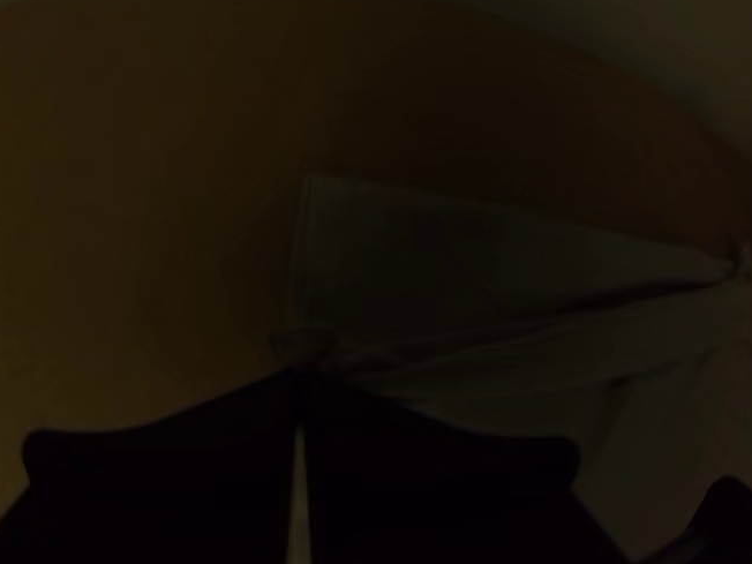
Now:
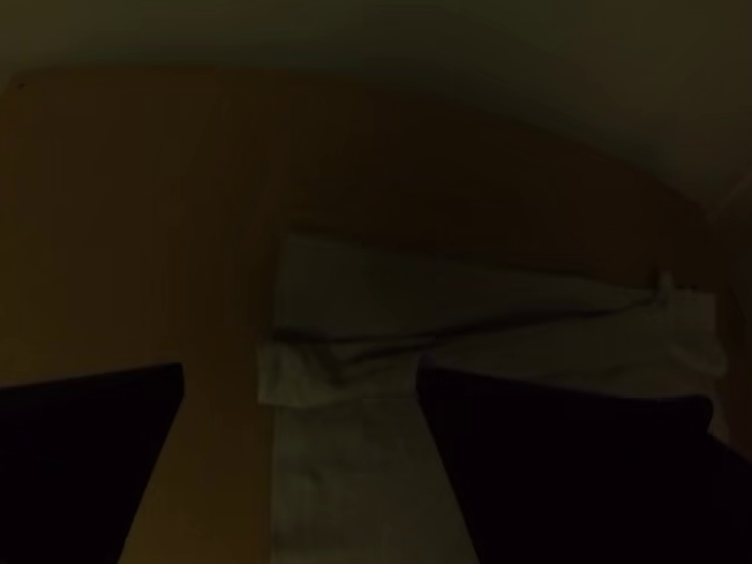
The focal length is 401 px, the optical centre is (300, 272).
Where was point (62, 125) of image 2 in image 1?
[18, 61]
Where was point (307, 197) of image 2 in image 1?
[344, 124]
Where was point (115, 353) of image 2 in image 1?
[66, 370]
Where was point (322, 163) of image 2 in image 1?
[362, 78]
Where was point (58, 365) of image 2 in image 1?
out of view
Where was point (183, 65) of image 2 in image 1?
out of view
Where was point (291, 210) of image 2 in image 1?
[321, 142]
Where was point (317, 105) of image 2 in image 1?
[350, 11]
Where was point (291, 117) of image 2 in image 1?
[315, 23]
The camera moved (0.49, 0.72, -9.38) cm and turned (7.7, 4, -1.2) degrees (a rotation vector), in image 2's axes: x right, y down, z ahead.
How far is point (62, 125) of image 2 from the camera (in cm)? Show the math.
In image 1: (18, 61)
Lens distortion: too large to triangulate
Estimated depth ≈ 29.7 cm
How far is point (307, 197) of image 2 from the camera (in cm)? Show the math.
In image 1: (344, 124)
Lens distortion: too large to triangulate
Estimated depth ≈ 30.2 cm
